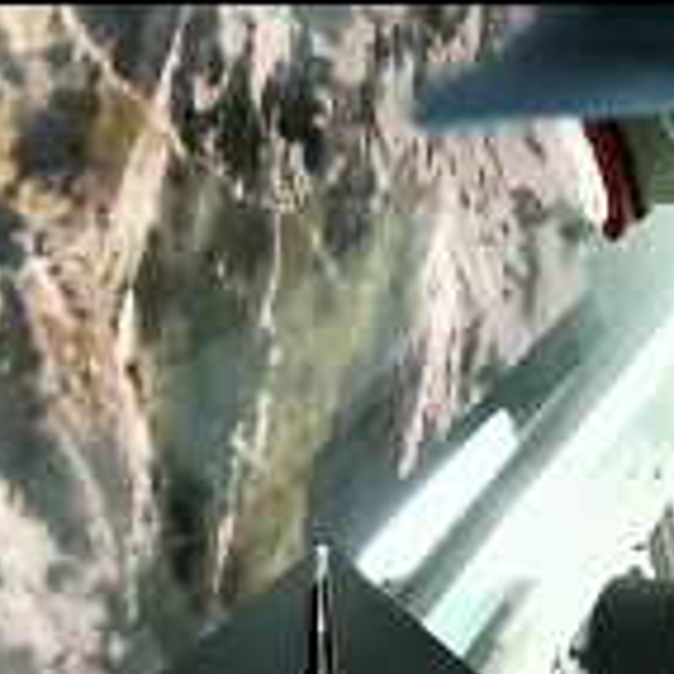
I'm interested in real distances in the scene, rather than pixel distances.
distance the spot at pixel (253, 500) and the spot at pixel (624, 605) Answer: 0.346 m
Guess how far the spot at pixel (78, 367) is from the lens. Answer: 0.458 m
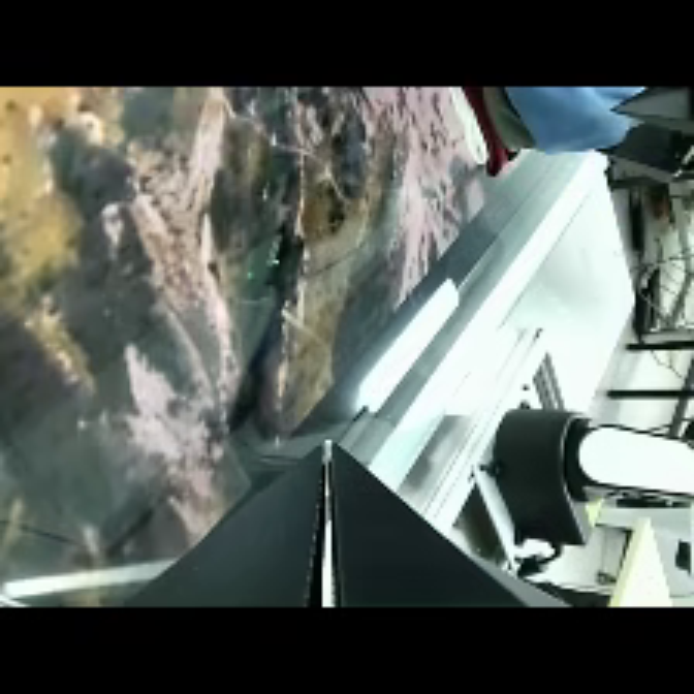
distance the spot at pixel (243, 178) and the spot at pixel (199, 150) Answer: 0.044 m
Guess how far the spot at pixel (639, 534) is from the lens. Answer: 1.065 m
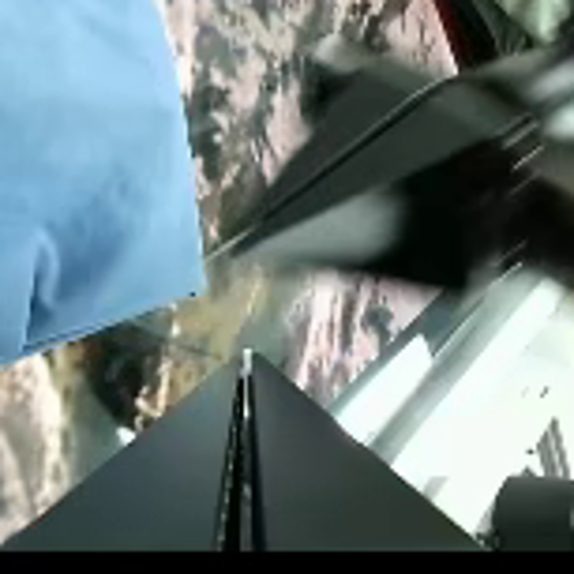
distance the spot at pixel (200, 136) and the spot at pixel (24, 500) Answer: 0.229 m
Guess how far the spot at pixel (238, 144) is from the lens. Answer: 0.558 m
